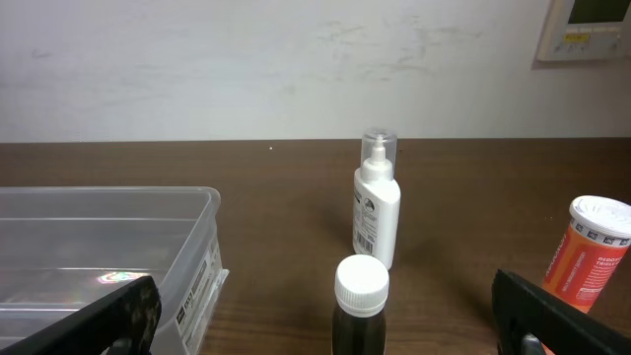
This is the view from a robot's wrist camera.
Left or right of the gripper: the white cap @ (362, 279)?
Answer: right
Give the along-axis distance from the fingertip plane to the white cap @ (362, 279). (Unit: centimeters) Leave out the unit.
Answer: 6.5
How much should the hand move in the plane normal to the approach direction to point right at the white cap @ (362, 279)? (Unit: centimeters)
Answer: right 2.7, down 5.4
